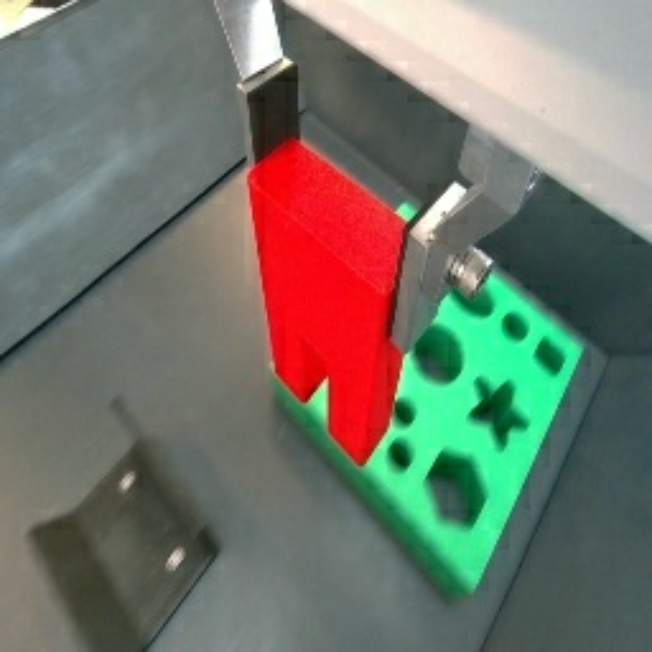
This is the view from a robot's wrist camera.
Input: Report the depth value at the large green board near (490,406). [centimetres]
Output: 41.2 cm
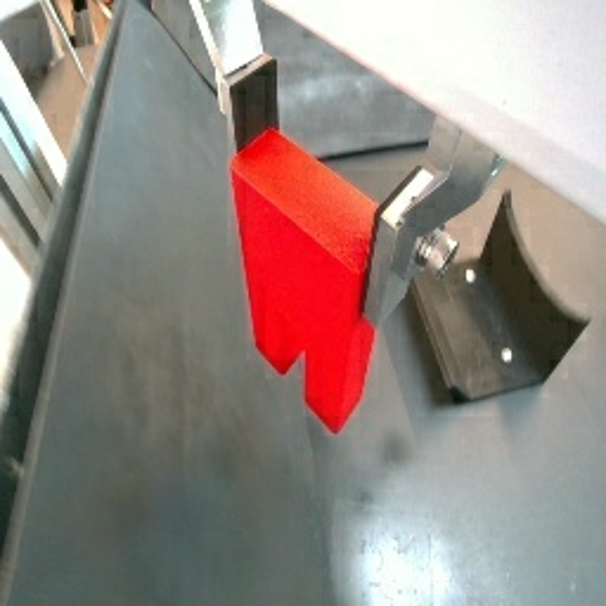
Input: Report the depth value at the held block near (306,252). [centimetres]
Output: 13.6 cm
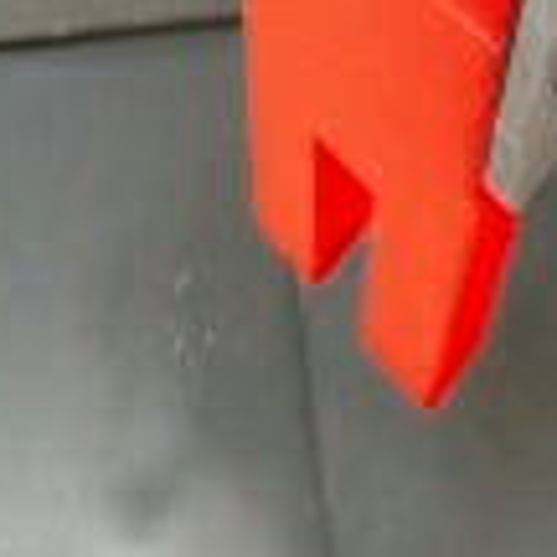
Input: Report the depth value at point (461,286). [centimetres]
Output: 17.6 cm
